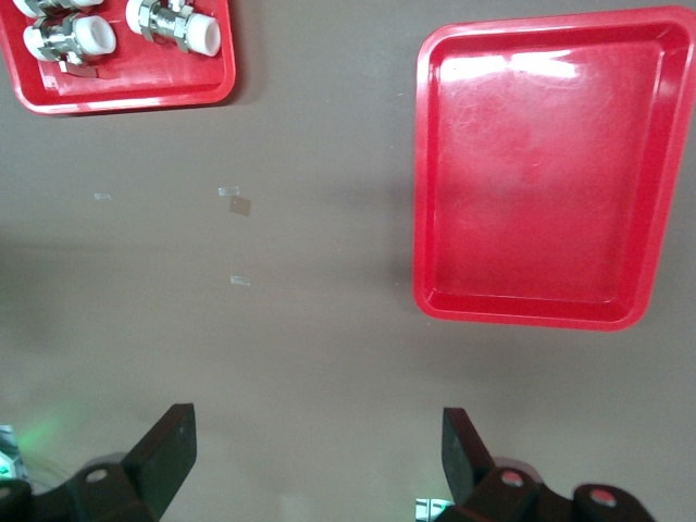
Along the approach vector, what's the offset from the TCP to the red tray at pixel x=551, y=120? Use a full sentence.
Answer: The fingertips would come level with the red tray at pixel x=551, y=120 after a forward move of 12.2 inches.
What is the two-direction offset between the gripper axis and the red tray at pixel x=551, y=120? Use a full sentence.
Answer: To point right at the red tray at pixel x=551, y=120, I need to shift 9.1 inches right and 7.1 inches up.
